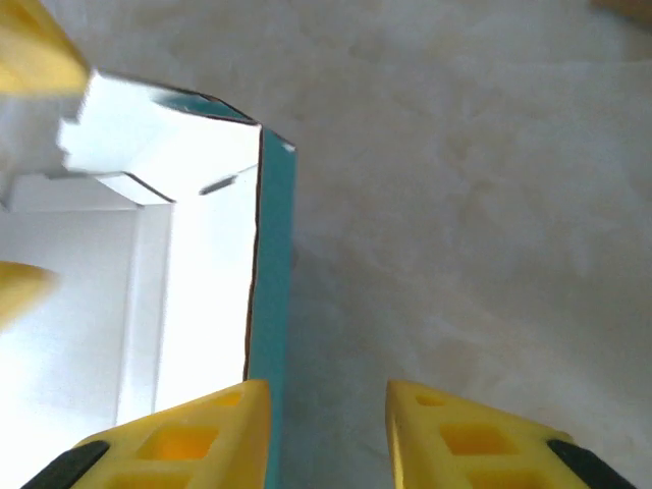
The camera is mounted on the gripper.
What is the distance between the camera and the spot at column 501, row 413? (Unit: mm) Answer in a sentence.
In this image, the depth of the spot at column 501, row 413 is roughly 73 mm.

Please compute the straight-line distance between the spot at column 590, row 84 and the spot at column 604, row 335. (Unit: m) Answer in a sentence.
The distance separating the spot at column 590, row 84 and the spot at column 604, row 335 is roughly 0.104 m.

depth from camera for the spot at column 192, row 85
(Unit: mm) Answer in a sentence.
The spot at column 192, row 85 has a depth from the camera of 249 mm.

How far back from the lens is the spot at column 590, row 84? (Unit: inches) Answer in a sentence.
The camera is separated from the spot at column 590, row 84 by 6.6 in.

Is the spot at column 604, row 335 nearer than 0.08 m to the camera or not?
no

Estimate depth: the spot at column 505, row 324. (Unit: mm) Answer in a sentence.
The spot at column 505, row 324 is at a depth of 167 mm.

